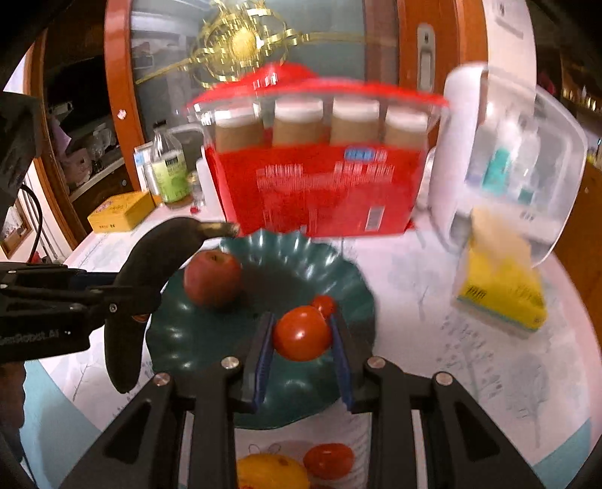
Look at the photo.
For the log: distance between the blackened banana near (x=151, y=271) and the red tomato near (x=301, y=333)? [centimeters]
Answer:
Around 9.7 cm
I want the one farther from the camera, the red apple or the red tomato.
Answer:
The red apple
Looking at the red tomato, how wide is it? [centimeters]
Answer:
Around 2.9 cm
